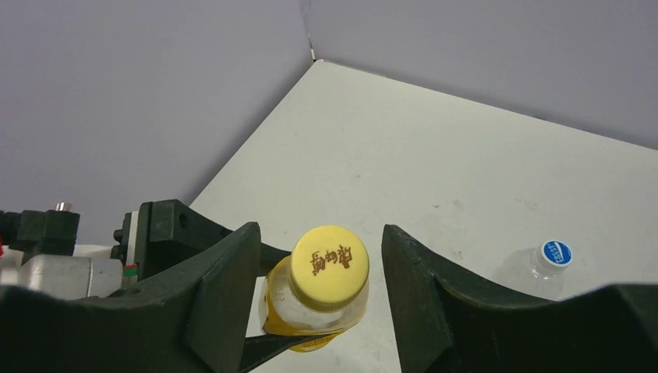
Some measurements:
If columns are counted from the image's left edge, is the bottle at (531, 270)'s column number minus the cap at (330, 264)'s positive or negative?
[A] positive [B] negative
=> A
Suppose a caption reads 'the bottle at (531, 270) appears on the right side of the cap at (330, 264)'. Is the caption in error?
[A] no [B] yes
=> A
